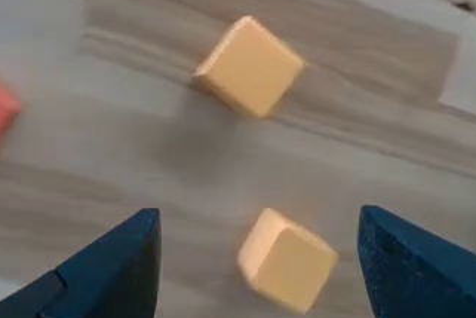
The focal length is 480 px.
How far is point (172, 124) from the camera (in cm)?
21.6
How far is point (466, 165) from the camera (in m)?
0.241
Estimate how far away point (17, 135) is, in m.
0.206
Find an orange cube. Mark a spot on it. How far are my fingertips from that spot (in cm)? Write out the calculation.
Where the fingertips would meet: at (266, 227), depth ≈ 10.9 cm
Orange cube: at (288, 260), depth ≈ 20.4 cm
Ahead = object depth − fingertip depth = 20.4 − 10.9 = 9.5 cm
Right of the fingertips ≈ 1.8 cm
Down from the fingertips ≈ 3.0 cm
Distance = √(ahead² + right² + down²) = √(9.5² + 1.8² + 3.0²) = 10.1 cm
